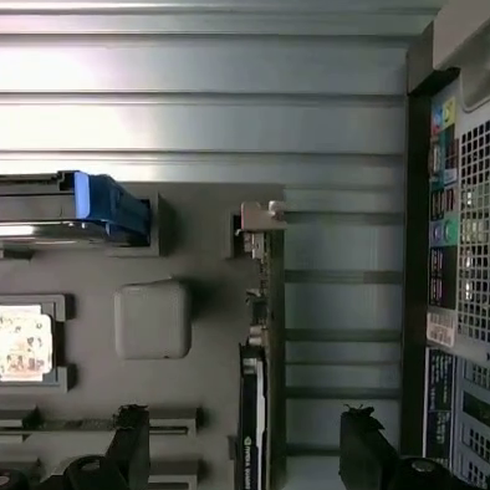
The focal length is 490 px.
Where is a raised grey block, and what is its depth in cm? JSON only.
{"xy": [153, 321], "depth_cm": 18.8}
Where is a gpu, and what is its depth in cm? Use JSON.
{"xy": [258, 381], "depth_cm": 25.2}
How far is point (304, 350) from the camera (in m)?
0.333
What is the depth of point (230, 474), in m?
0.330
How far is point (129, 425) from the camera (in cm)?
13.3
